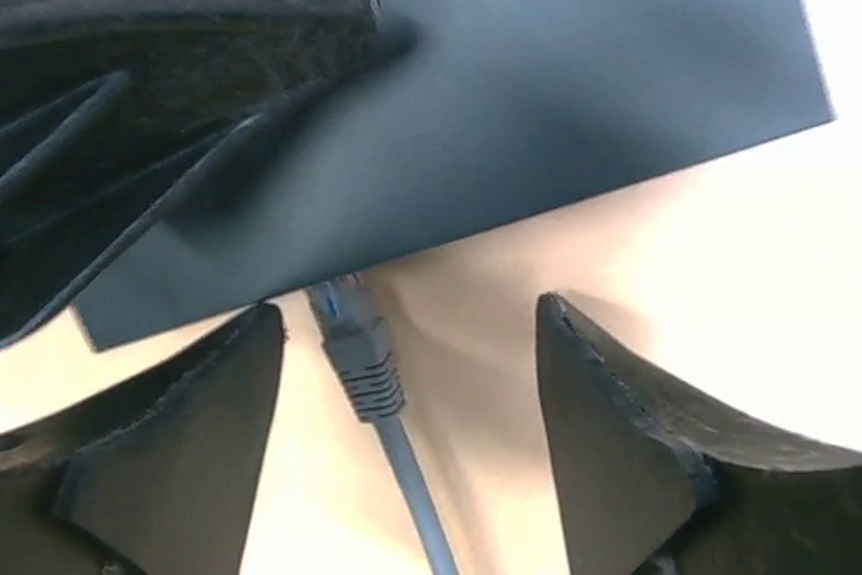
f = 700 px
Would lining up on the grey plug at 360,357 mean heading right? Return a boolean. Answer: False
